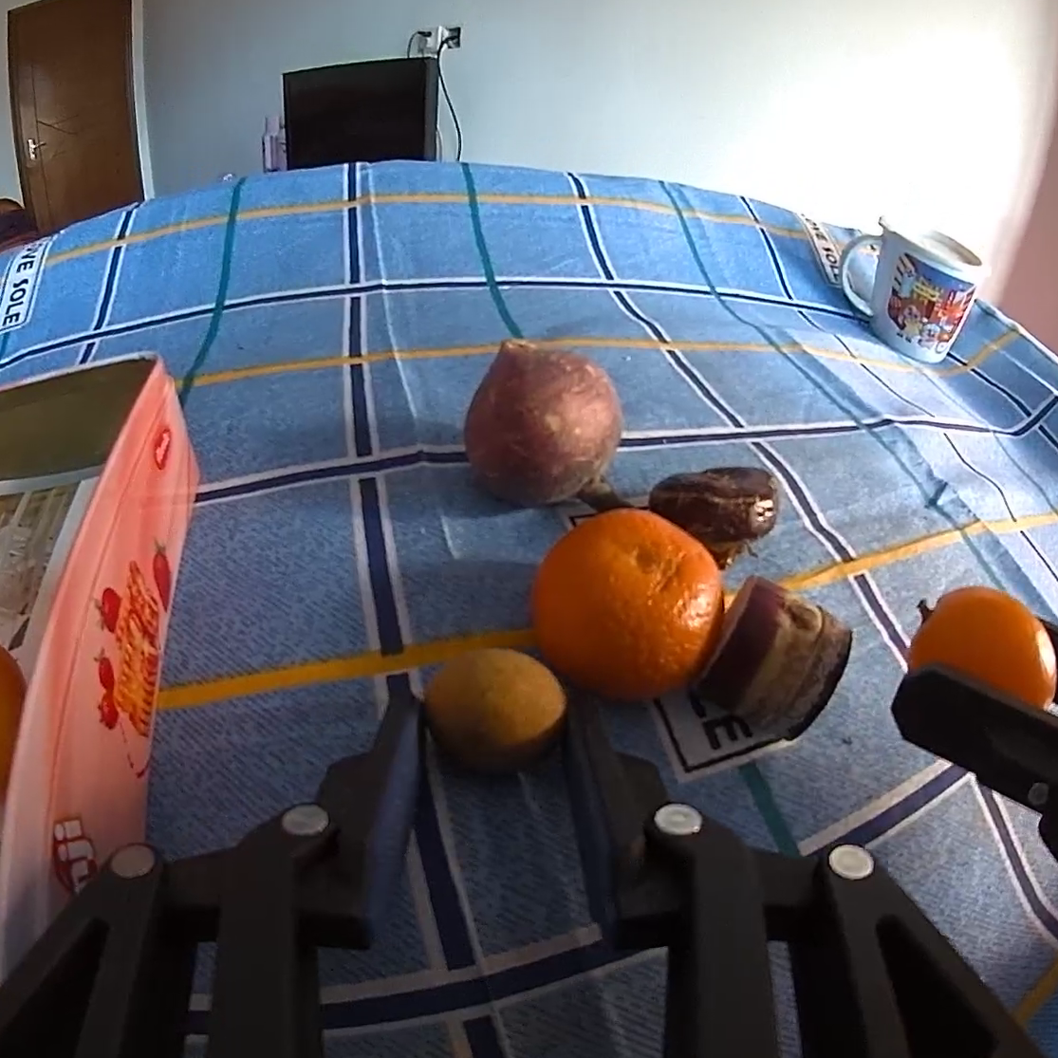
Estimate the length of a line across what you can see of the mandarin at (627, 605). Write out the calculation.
Real size ≈ 4.3 cm
Endpoints: (541, 562), (712, 648)
Size in the image = √((712 - 541)² + (648 - 562)²) = 191 px
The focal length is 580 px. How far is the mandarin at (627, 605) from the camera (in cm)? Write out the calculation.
Depth = focal length × real size / size in the image = 580 × 4.3 / 191 = 13.1 cm
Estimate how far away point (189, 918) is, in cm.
6.1
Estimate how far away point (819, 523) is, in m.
0.188
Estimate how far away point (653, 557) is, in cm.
12.4
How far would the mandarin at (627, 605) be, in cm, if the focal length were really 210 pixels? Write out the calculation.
Depth = focal length × real size / size in the image = 210 × 4.3 / 191 = 4.7 cm
